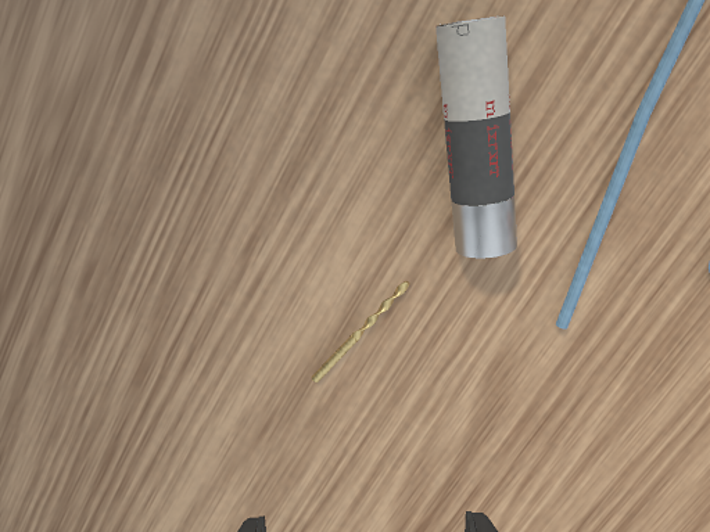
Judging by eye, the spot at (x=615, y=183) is 192 mm from the camera.
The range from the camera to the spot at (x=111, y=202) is 199 mm.
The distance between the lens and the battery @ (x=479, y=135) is 173 mm.
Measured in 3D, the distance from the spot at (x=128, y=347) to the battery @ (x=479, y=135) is 134 mm.
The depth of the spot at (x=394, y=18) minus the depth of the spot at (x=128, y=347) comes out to -37 mm.
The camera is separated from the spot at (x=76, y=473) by 235 mm.
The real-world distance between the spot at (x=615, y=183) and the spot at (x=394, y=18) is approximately 81 mm.
